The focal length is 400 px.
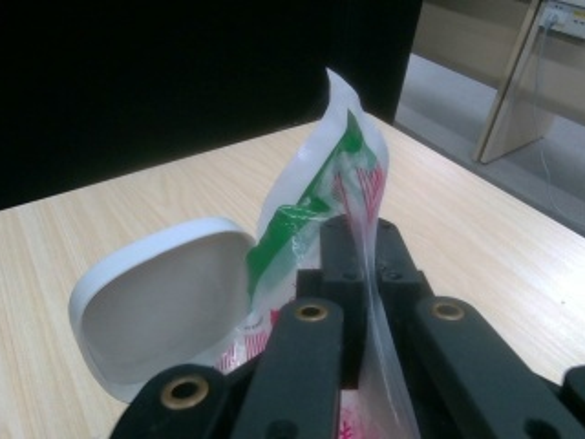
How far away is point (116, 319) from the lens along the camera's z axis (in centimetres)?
14.3

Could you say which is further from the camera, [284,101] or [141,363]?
[284,101]

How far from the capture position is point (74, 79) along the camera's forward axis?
0.659 m

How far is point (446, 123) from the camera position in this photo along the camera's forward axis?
80.27 inches

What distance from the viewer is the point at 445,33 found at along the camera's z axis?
1.648m

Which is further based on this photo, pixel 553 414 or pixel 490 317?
pixel 490 317

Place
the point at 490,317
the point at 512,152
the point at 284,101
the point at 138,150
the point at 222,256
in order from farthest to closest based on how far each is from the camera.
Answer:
1. the point at 512,152
2. the point at 284,101
3. the point at 138,150
4. the point at 490,317
5. the point at 222,256

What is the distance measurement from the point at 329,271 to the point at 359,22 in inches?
50.36

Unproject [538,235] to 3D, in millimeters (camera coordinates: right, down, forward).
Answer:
(273, 17, 423)

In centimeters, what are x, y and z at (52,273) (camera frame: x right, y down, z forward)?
(-20.9, 4.7, 35.9)

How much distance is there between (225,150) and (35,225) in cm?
22.5

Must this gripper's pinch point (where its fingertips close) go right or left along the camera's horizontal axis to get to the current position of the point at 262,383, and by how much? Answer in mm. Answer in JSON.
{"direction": "left", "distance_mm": 20}

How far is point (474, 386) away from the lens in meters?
0.051

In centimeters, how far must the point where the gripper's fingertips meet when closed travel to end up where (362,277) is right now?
3.0

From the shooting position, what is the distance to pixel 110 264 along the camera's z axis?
0.440 feet

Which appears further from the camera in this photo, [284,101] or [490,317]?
[284,101]

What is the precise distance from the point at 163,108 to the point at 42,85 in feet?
0.639

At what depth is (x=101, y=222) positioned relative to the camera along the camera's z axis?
0.411m

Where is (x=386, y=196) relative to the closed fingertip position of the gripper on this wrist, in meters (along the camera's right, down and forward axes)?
(0.096, -0.033, 0.353)

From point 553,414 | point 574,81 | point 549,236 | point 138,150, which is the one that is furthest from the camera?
point 574,81

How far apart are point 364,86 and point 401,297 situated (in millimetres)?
1346

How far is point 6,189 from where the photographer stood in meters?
0.692

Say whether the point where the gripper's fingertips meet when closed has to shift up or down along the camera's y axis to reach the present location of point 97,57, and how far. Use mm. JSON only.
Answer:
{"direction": "up", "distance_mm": 269}

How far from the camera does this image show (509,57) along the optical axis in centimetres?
147.7

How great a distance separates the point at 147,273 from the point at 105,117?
0.670 m

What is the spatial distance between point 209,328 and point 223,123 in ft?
2.447

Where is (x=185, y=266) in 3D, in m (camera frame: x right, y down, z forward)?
(-0.040, 0.017, 0.151)
